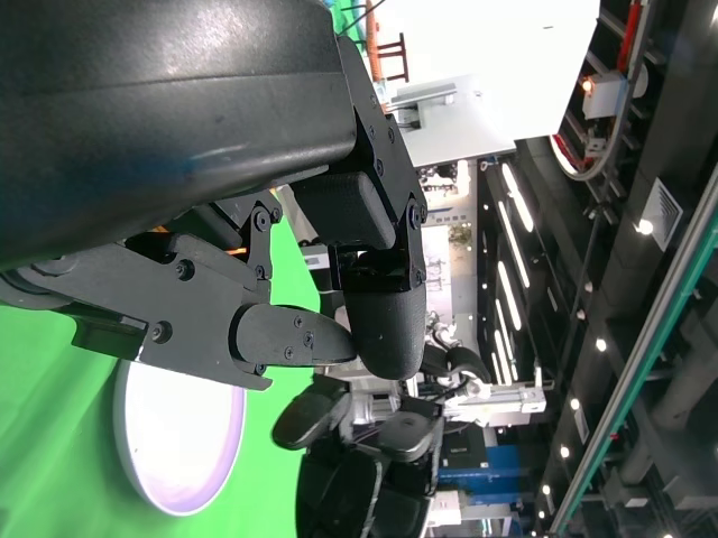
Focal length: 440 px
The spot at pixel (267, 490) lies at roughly 0.58 metres from the camera.
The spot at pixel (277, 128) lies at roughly 0.09 metres from the camera.
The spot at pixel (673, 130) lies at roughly 3.45 metres from the camera.
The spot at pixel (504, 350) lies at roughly 6.05 metres from the camera.
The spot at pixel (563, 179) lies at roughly 5.11 metres from the camera.
